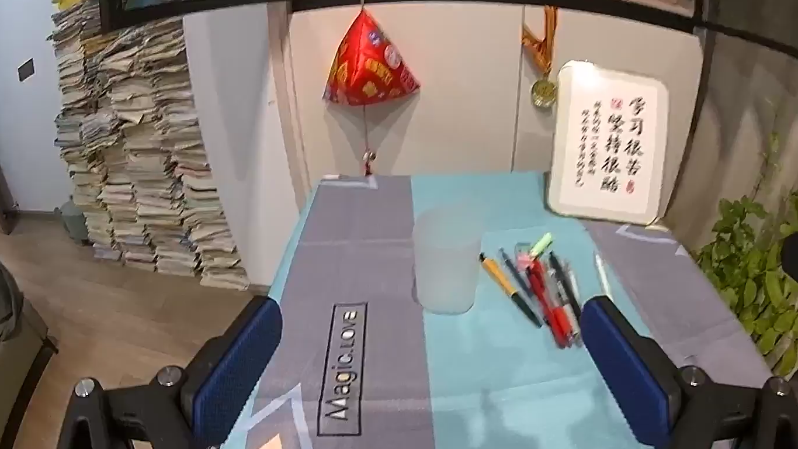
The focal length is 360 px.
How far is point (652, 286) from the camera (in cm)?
39.8
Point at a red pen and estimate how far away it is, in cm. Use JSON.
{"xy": [555, 317], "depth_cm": 35.8}
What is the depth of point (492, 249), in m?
0.47
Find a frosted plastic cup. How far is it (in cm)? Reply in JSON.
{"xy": [448, 232], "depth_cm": 38.6}
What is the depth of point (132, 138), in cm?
83.2
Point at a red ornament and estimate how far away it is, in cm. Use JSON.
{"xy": [370, 72], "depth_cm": 62.0}
